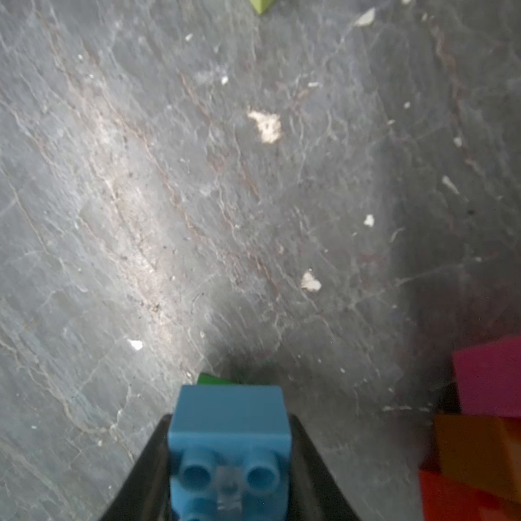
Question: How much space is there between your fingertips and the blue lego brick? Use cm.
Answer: Approx. 2.2 cm.

